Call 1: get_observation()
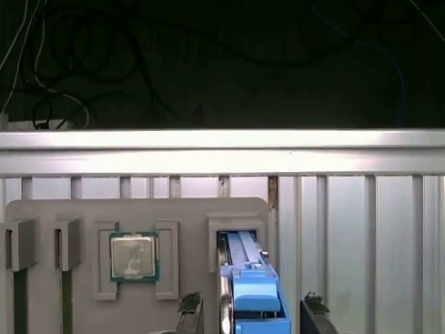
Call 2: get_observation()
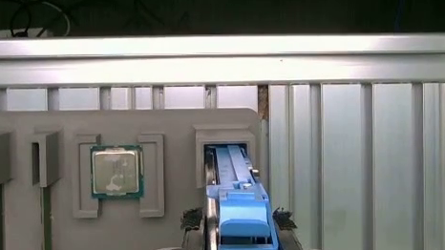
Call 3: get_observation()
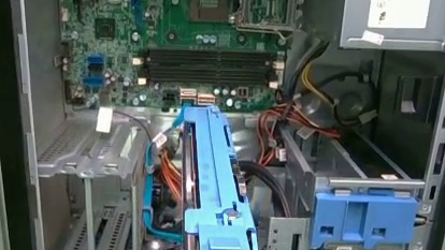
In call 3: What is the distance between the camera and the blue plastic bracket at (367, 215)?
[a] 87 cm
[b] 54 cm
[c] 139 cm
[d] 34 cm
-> [d]
